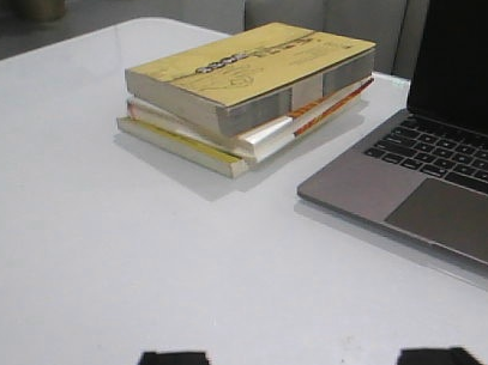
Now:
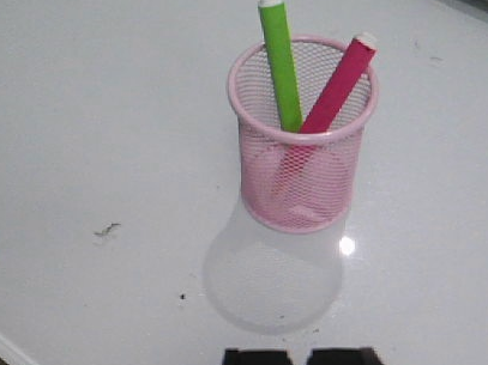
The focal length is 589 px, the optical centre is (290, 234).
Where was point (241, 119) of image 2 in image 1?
out of view
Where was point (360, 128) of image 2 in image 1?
out of view
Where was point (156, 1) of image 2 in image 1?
[102, 298]
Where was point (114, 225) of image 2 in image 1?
out of view
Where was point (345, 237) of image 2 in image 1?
out of view
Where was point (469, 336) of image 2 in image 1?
out of view
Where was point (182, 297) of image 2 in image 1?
out of view
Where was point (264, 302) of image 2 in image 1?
out of view
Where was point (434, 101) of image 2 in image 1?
out of view
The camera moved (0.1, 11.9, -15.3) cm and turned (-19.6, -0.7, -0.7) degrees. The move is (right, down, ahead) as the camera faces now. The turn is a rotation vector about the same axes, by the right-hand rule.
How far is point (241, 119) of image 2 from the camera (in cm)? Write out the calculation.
In image 1: out of view, so can't triangulate
Depth by eye ≈ 33.6 cm
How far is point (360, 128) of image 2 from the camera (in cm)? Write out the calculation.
In image 1: out of view, so can't triangulate
Depth by eye ≈ 33.9 cm
